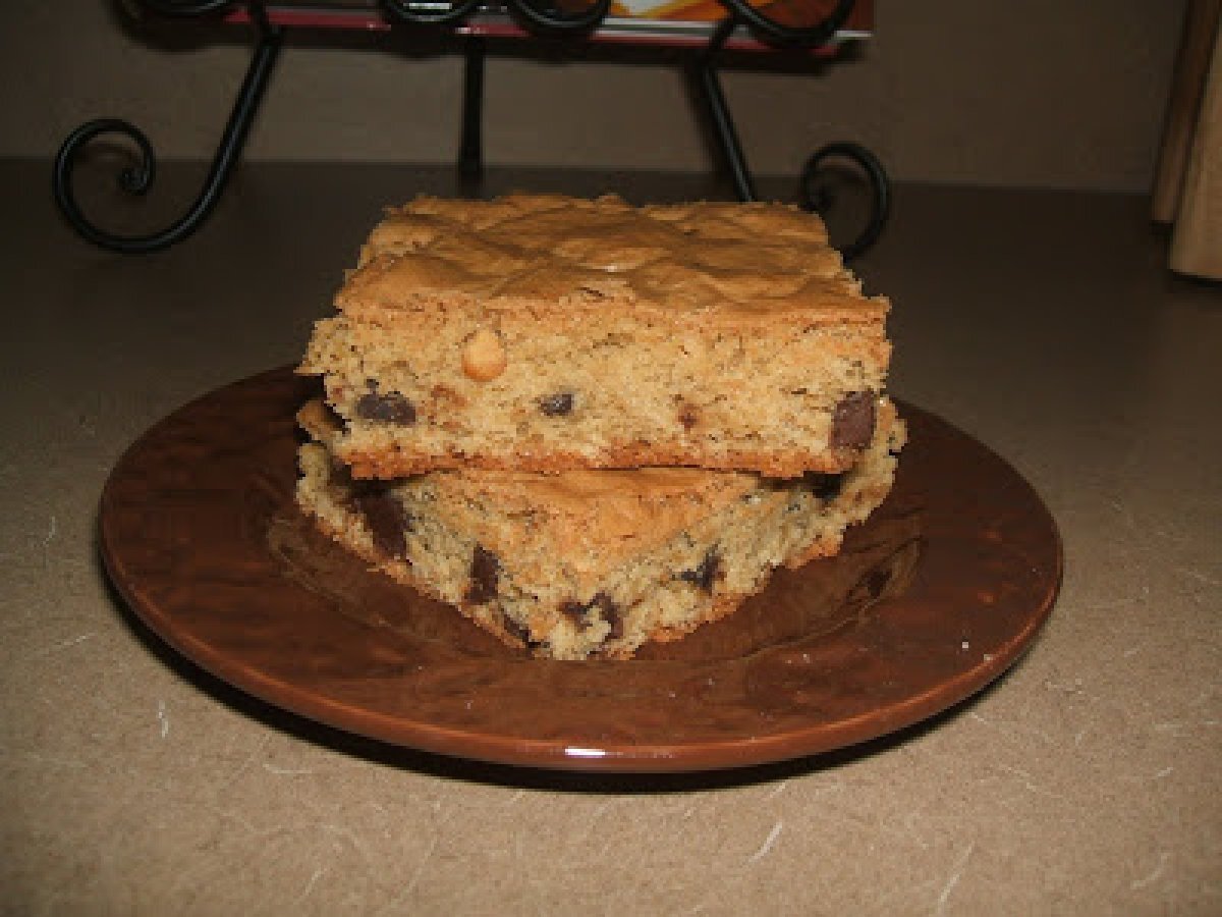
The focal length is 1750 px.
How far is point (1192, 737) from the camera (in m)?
0.272
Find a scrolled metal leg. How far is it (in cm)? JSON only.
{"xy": [149, 160], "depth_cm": 45.2}
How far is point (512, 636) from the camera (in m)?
0.279
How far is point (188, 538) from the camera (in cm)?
27.3
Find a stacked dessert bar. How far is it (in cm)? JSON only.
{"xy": [595, 410], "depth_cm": 31.0}
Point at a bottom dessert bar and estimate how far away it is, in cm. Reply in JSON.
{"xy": [591, 537], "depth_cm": 27.2}
